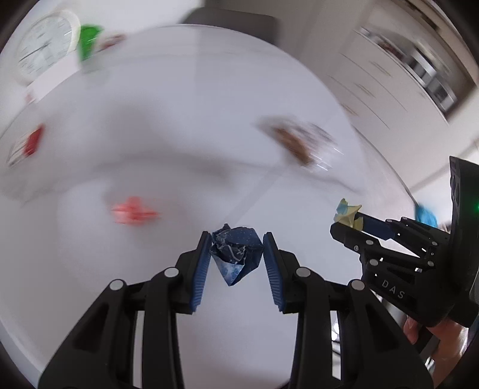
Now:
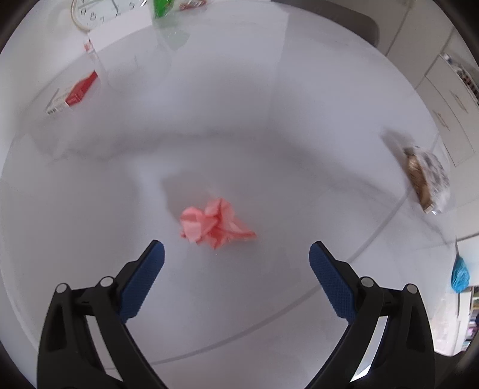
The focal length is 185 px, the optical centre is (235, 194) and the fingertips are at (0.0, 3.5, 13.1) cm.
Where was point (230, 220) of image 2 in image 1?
[142, 207]
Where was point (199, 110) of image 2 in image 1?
[117, 143]
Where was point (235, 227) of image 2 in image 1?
[146, 210]
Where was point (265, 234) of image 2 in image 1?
[167, 212]
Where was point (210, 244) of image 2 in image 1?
[131, 223]
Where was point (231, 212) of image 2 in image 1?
[142, 202]
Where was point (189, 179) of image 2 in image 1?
[117, 190]
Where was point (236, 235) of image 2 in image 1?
[147, 215]
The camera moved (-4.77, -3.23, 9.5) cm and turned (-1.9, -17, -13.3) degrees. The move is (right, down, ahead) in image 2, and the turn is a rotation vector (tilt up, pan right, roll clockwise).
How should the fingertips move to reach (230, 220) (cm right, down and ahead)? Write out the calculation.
Match in image 1: (142, 207)
Lens distortion: too large to triangulate
Estimated depth ≈ 13.5 cm
Right of the camera = (x - centre x) * depth / focal length = (230 - 235) * 13.5 / 185 = -0.4 cm
Down from the camera = (y - centre y) * depth / focal length = (220 - 194) * 13.5 / 185 = 1.9 cm
Offset = (right, down, depth) - fingertips = (-0.4, 1.9, 13.5) - (0.0, 3.5, 13.1) = (-0.4, -1.6, 0.4) cm
Between the fingers? maybe
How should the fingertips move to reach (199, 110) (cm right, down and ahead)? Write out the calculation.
Match in image 1: (117, 143)
Lens distortion: too large to triangulate
Estimated depth ≈ 19.3 cm
Right of the camera ≈ -4.2 cm
Down from the camera ≈ -9.6 cm
Offset = (right, down, depth) - fingertips = (-4.2, -9.6, 19.3) - (0.0, 3.5, 13.1) = (-4.2, -13.1, 6.2) cm
Between the fingers? no
